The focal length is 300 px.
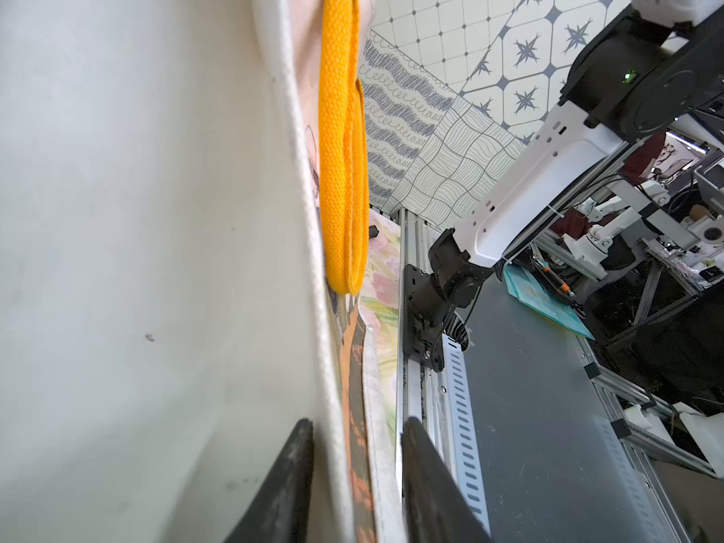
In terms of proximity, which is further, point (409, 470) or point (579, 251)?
point (579, 251)

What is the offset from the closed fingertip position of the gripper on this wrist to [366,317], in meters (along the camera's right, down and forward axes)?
(0.008, 0.017, 0.371)

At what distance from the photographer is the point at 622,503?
1.642 ft

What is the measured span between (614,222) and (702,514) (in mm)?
879

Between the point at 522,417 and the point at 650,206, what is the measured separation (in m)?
0.503

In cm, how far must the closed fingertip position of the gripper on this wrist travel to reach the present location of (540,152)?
34.8

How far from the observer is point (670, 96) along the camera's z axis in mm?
263

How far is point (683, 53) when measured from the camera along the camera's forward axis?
24.2cm

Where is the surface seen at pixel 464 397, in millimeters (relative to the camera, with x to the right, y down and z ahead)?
(154, 177, 466)

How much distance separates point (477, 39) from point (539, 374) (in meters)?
0.597

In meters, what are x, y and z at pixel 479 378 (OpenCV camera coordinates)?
(0.194, 0.164, 0.509)

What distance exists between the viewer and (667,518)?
536 mm

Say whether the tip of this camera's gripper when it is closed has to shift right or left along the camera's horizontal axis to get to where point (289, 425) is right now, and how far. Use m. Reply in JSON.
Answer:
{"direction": "left", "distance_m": 0.027}

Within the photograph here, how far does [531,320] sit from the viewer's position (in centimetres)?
73.1

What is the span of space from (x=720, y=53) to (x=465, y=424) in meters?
0.437

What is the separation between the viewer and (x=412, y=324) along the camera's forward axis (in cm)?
49.6

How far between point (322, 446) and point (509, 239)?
0.373 m

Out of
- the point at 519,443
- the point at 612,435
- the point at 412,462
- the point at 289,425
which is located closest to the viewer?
the point at 412,462

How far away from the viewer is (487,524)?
360 millimetres

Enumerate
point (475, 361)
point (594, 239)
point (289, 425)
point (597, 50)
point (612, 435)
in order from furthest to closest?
point (594, 239) > point (612, 435) > point (475, 361) > point (597, 50) > point (289, 425)

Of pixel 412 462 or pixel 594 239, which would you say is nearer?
pixel 412 462

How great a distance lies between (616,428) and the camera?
2.035ft

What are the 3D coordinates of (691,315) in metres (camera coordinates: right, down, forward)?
(2.153, 0.268, 2.019)

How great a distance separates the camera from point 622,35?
275mm

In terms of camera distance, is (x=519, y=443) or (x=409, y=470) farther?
(x=519, y=443)

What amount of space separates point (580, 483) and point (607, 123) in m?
0.491

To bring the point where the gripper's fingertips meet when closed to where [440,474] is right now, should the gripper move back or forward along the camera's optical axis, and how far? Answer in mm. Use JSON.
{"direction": "back", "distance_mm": 25}
